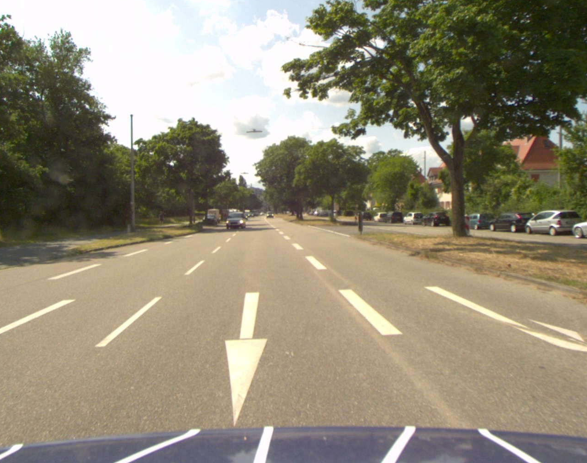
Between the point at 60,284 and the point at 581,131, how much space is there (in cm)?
2938

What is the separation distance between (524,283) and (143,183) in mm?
43266

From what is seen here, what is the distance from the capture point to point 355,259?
13.3m

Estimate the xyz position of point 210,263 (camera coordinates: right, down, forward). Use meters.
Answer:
(-2.85, 1.07, 14.02)

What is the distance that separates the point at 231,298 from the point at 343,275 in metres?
3.20

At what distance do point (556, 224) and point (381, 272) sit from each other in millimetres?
21223

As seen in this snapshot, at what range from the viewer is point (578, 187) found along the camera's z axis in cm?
2894

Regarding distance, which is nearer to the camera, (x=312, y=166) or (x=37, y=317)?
(x=37, y=317)

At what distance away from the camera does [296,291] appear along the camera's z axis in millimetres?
8504

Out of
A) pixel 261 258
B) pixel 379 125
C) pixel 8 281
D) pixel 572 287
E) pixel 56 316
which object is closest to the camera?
pixel 56 316

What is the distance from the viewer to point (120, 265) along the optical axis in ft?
46.1

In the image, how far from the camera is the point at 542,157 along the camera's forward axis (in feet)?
171

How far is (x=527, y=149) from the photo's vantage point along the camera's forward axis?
5335 centimetres

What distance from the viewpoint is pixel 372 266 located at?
1173 centimetres

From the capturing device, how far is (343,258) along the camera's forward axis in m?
13.7

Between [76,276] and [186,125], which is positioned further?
[186,125]

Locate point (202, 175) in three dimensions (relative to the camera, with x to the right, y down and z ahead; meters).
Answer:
(-10.72, -6.45, 47.70)

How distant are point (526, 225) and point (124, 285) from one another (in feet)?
92.2

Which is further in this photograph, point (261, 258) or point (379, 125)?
point (379, 125)

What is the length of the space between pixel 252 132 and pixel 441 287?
2702 centimetres

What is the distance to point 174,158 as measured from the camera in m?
39.6

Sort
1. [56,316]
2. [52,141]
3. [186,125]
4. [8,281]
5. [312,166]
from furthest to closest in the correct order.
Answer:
1. [312,166]
2. [186,125]
3. [52,141]
4. [8,281]
5. [56,316]

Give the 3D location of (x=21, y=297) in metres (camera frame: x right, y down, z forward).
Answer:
(-5.99, 1.45, 8.89)
